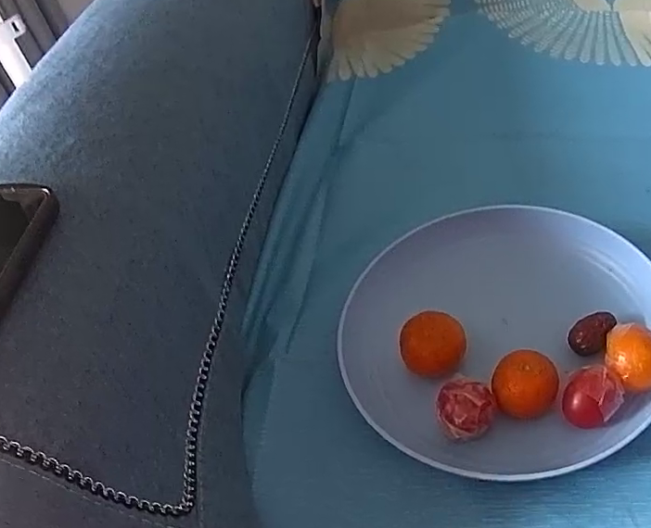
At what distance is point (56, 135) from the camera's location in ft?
1.269

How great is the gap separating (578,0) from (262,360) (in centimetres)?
50.2

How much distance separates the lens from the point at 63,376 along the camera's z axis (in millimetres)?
294

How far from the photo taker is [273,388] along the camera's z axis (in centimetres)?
40.9

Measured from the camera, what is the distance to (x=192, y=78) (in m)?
0.465

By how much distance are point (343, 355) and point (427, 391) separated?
0.051 m

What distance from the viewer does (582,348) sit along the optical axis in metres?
0.368

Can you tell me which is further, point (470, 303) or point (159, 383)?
point (470, 303)

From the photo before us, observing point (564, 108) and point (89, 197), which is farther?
point (564, 108)

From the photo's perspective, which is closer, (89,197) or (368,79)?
(89,197)

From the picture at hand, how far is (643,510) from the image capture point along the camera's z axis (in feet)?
0.999

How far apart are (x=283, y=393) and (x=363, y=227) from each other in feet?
0.497

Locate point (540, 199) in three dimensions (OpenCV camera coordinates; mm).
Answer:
(152, -49, 481)

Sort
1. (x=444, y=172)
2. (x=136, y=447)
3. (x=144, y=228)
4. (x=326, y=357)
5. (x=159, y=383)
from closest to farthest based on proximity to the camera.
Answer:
1. (x=136, y=447)
2. (x=159, y=383)
3. (x=144, y=228)
4. (x=326, y=357)
5. (x=444, y=172)

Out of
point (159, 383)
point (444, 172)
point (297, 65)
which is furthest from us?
point (297, 65)

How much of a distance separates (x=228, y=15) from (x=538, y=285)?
325 mm

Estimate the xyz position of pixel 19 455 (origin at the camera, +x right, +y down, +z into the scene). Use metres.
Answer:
(-0.130, 0.074, 0.262)

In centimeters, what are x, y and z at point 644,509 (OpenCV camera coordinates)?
(16.0, 12.1, 30.4)

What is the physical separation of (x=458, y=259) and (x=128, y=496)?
0.830 ft

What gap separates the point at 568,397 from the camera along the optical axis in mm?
340

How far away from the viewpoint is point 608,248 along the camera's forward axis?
1.325 feet

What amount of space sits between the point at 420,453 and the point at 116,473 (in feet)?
0.500

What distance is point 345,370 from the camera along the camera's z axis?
1.242 ft
